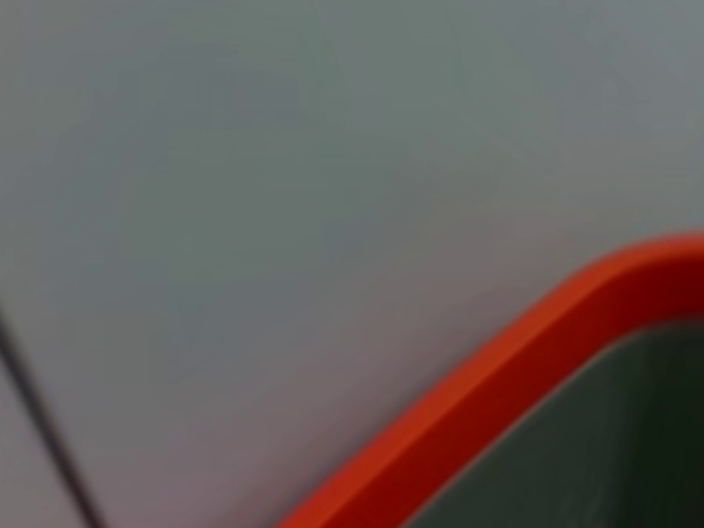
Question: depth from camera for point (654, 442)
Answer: It's 37.0 cm away.

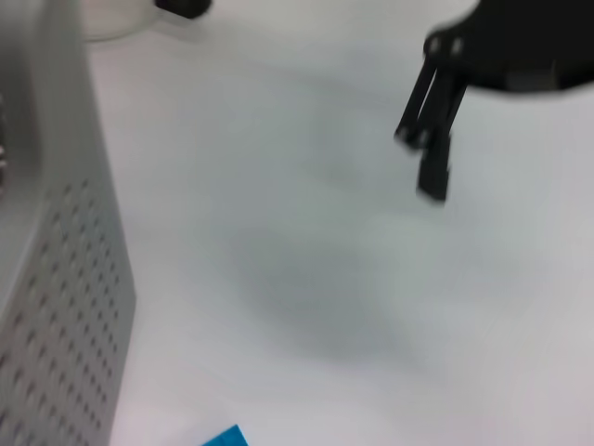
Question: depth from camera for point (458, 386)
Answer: It's 28.0 cm away.

